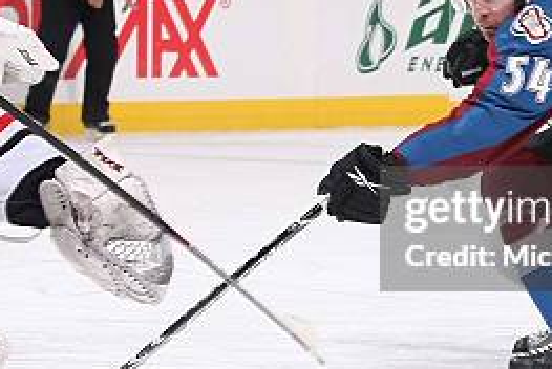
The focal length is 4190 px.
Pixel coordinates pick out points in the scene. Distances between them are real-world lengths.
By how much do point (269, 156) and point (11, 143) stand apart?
9.15 m

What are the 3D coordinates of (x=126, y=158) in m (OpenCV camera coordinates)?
(-0.57, -0.10, 15.98)

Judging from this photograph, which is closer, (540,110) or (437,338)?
(540,110)

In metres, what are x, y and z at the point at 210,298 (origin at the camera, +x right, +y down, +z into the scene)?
(-0.12, 0.20, 7.47)

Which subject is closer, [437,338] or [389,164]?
[389,164]

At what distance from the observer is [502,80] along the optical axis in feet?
24.2

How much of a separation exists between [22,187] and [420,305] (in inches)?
122

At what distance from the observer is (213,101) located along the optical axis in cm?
1824

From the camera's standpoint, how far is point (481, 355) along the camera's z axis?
891 cm

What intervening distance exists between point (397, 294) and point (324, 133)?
7.82 meters

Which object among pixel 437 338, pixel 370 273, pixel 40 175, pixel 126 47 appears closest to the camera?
pixel 40 175

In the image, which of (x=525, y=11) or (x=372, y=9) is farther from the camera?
(x=372, y=9)

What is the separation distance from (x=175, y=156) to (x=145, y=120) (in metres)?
1.73

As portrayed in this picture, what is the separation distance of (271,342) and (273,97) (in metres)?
9.53

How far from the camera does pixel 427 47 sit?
19254 millimetres

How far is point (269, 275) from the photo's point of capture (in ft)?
36.1

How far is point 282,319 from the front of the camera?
26.3 feet

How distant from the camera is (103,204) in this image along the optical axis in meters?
6.97

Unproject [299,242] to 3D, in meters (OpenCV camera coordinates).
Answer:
(0.07, 0.17, 12.20)

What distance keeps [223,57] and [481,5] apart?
10795mm

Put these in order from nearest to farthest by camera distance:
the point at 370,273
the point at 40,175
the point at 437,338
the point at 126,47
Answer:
the point at 40,175, the point at 437,338, the point at 370,273, the point at 126,47

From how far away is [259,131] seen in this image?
18252 mm

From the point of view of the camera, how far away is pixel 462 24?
1940 centimetres
